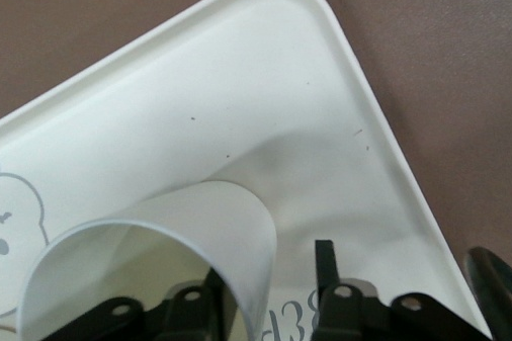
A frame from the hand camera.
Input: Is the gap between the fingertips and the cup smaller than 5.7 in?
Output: yes
